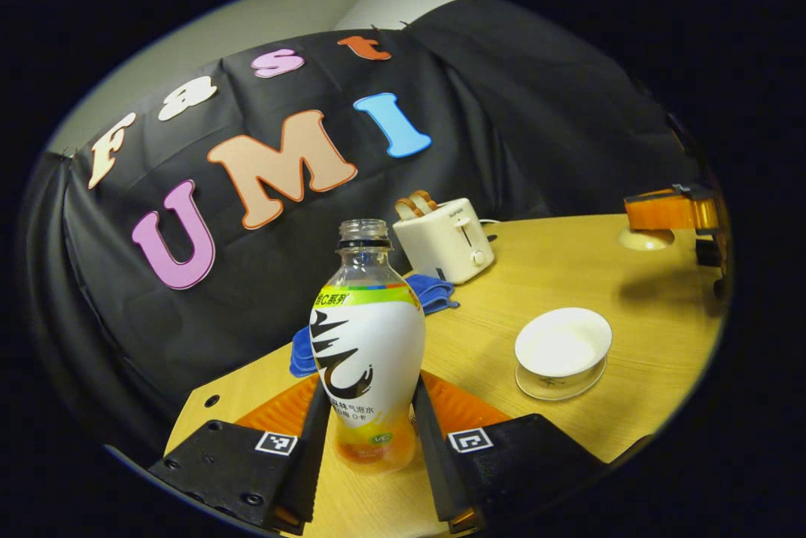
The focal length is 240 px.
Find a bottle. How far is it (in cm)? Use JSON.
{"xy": [366, 329], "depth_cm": 9.9}
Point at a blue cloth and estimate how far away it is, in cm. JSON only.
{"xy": [433, 290], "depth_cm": 42.8}
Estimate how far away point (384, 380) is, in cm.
10.0
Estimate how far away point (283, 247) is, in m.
0.568
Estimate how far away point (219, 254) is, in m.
0.516
